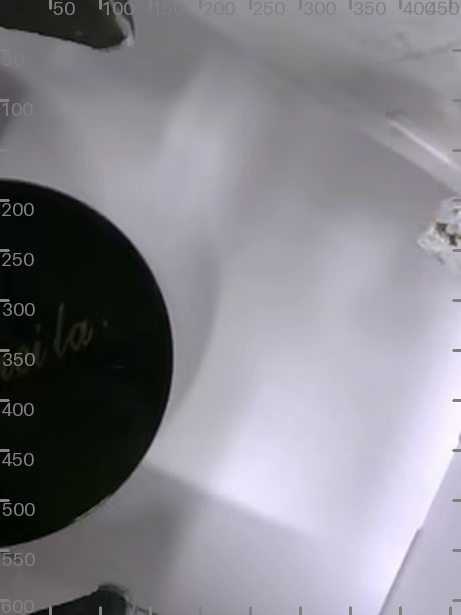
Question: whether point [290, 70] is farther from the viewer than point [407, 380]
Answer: No.

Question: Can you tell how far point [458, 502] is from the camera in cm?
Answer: 15.7 centimeters.

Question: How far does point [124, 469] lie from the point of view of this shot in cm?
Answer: 9.2 centimeters.

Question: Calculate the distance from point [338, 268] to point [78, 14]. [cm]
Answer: 9.5 centimeters.

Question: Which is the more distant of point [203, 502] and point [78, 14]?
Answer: Point [203, 502].

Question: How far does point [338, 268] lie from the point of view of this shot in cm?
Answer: 15.7 centimeters.

